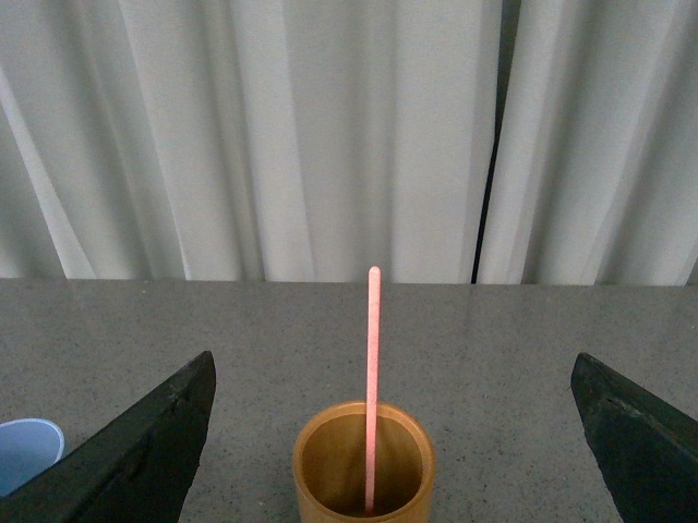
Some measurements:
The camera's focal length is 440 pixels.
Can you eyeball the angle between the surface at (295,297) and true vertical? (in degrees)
~90 deg
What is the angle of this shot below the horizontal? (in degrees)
~28 deg
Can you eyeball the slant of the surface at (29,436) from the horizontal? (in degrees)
~66 deg
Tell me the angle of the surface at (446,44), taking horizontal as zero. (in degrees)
~88 deg
